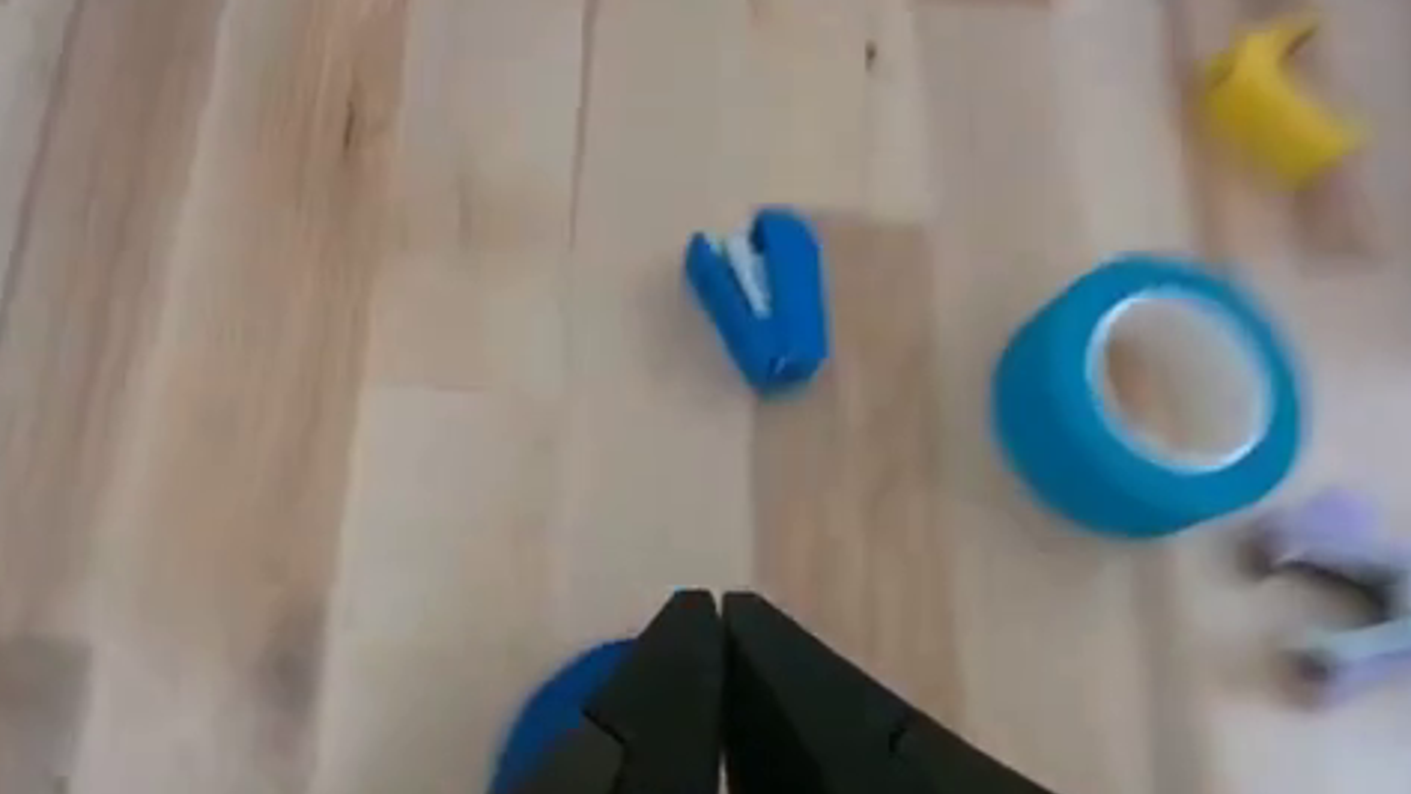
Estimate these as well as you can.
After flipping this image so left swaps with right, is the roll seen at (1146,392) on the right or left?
left
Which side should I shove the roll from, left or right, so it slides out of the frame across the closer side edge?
left
